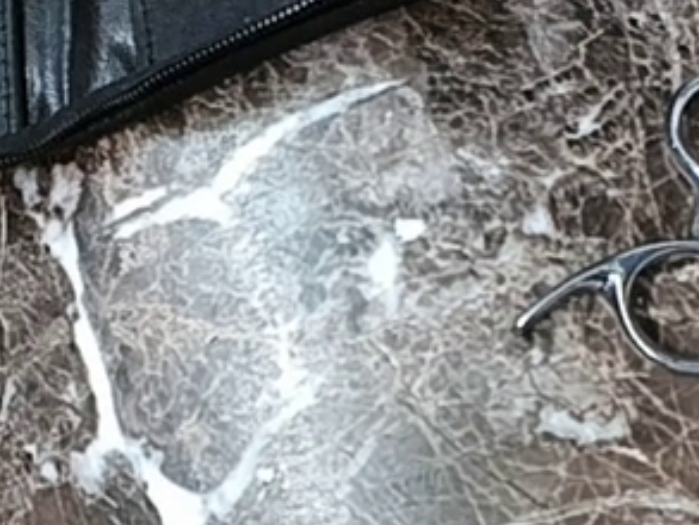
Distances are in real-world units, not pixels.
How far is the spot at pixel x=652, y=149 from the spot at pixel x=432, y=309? 51 millimetres.
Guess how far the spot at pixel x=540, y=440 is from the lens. 140 millimetres.
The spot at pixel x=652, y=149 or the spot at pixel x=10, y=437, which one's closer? The spot at pixel x=652, y=149.
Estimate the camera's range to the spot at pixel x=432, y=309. 152 millimetres.
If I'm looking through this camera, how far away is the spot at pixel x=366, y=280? 157 millimetres.
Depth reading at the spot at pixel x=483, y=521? 140 millimetres.
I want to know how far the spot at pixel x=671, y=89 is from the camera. 143 millimetres.
